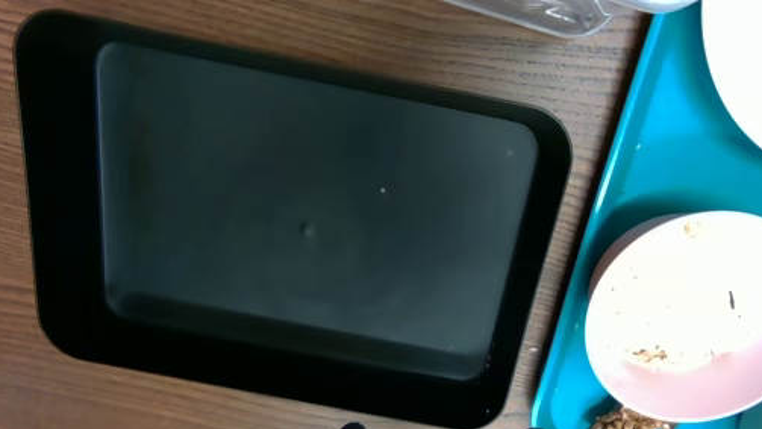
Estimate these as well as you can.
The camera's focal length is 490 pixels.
Can you estimate how wide the black tray at (294, 211) actually is?
0.188 meters
The black tray at (294, 211) length?
0.273 meters
